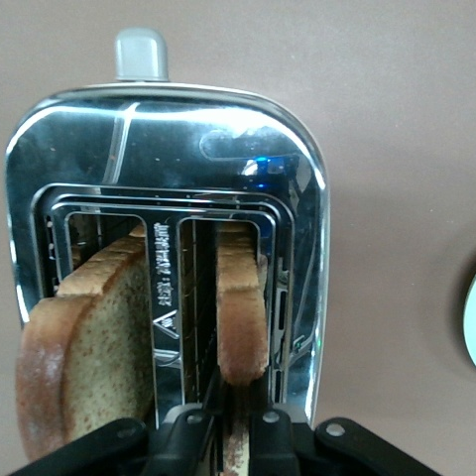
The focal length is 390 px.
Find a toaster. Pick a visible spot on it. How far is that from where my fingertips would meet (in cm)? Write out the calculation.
Where the fingertips would meet: pixel (241, 387), depth ≈ 16.4 cm
Toaster: pixel (174, 159), depth ≈ 16.0 cm
Forward = object depth − fingertip depth = 16.0 − 16.4 = -0.4 cm
Right of the fingertips ≈ -2.8 cm
Down from the fingertips ≈ -9.7 cm
Straight-line distance = √(forward² + right² + down²) = √((-0.4)² + (-2.8)² + (-9.7)²) = 10.1 cm
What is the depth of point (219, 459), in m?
0.13
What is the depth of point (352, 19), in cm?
30.5
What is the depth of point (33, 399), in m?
0.15
